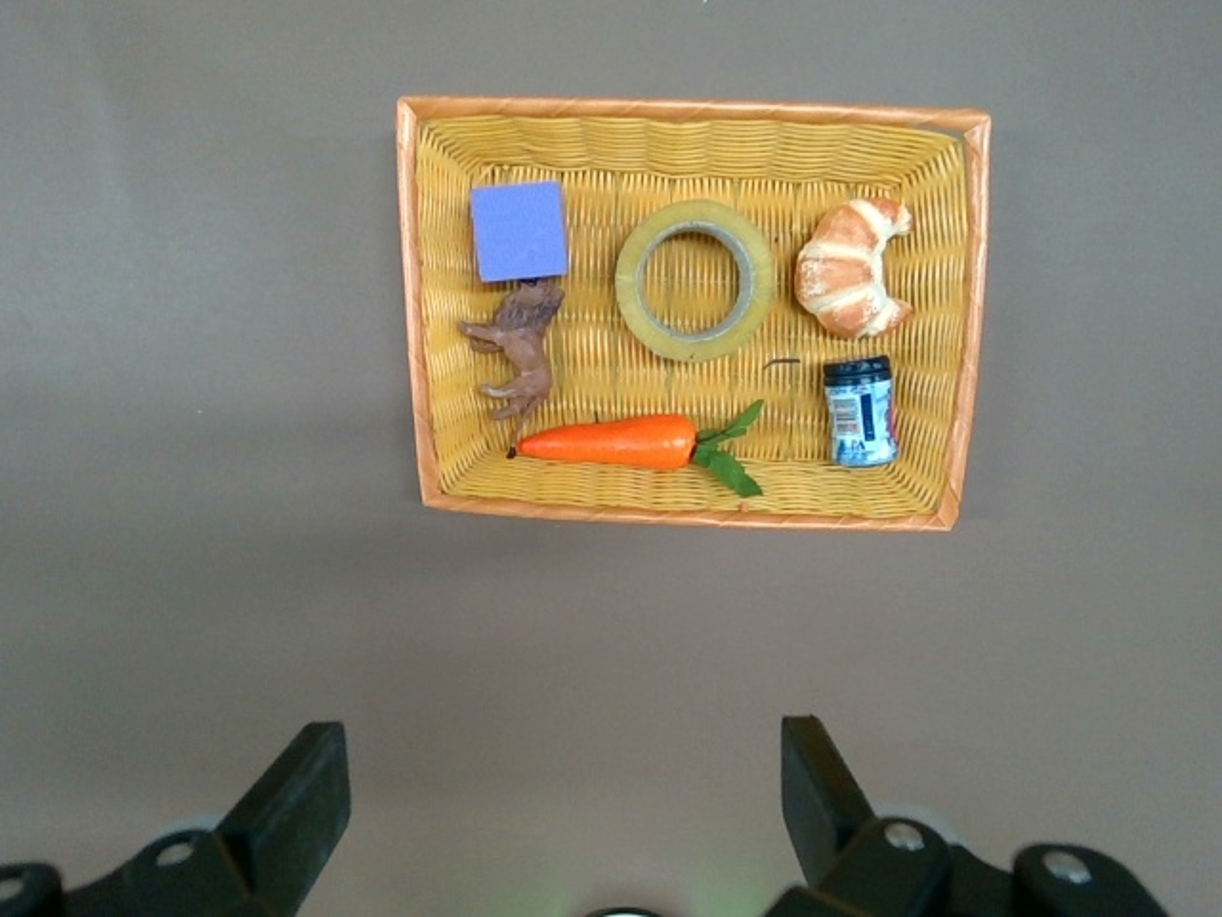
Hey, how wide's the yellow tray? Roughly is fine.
approximately 39 centimetres
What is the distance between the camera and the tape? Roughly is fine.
approximately 51 centimetres
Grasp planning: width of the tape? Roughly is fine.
approximately 11 centimetres
